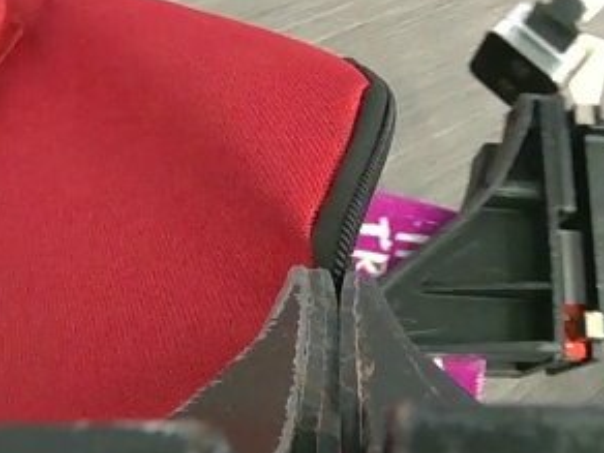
Input: what is distance of the surface at (578, 381) to the camera
Report lengths in centimetres.
Output: 50.8 centimeters.
Input: Determine whether the surface at (514, 300) is located at a distance greater than 70 centimeters from the camera.
Output: No.
Input: Who's farther from the camera here, the surface at (530, 79) or the surface at (420, 108)?
Output: The surface at (420, 108).
Input: which one is more distant the surface at (298, 410) or the surface at (514, 282)
Output: The surface at (514, 282).
Input: What's the z-distance of the surface at (553, 94) from the camera? Report lengths in centimetres.
Output: 34.0 centimeters.
Input: Using depth, how far is the surface at (514, 282) from the surface at (420, 108)? Report lengths in centimetres.
Output: 23.8 centimeters.
Input: Report the point-to-point distance between the surface at (578, 381) and the surface at (553, 94). Report lengths in centimetres.
Output: 23.8 centimeters.
Input: How far would I have to move to get from the surface at (298, 410) to the surface at (514, 300) in a straight line? Report lengths in centimetres.
Output: 21.6 centimeters.
